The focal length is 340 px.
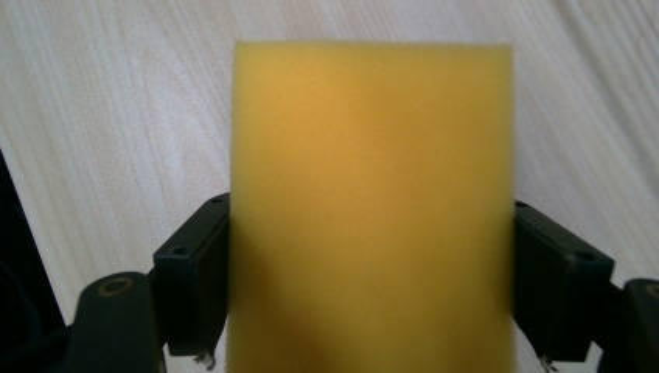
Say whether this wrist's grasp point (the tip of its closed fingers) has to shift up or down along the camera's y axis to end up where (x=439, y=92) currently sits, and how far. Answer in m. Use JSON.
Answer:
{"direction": "up", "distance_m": 0.029}

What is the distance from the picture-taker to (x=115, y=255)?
131 millimetres

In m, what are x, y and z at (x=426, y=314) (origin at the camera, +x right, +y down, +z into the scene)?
(0.023, 0.030, 0.078)

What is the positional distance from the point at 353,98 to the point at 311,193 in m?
0.023

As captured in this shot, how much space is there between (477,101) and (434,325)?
0.172ft

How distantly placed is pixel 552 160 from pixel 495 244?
0.227 ft

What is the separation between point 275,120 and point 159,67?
0.086 metres

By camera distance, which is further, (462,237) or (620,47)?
(620,47)

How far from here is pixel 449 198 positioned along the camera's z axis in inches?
3.03

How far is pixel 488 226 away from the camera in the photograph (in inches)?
3.07

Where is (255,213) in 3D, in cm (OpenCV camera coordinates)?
(-1.7, 0.6, 7.8)

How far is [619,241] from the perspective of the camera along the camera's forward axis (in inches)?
4.86

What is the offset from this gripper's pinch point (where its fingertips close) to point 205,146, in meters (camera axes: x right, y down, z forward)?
(-0.057, -0.024, 0.019)

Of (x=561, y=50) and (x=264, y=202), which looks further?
(x=561, y=50)

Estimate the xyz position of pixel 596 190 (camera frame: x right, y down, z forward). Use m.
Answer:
(0.100, 0.001, 0.124)

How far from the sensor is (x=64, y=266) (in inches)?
5.18

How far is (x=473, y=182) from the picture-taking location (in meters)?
0.077

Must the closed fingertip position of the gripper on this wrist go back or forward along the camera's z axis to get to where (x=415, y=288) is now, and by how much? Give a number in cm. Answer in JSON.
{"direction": "back", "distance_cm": 3.4}

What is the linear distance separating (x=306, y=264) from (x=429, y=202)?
32mm

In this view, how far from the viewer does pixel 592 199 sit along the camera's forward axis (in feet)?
0.408

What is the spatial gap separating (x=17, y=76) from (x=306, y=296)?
0.151 metres

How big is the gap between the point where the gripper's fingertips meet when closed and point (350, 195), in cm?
3.6

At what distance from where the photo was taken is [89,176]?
13.3 centimetres

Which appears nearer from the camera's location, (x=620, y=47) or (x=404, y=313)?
(x=404, y=313)

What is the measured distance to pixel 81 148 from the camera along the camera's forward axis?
0.438 ft
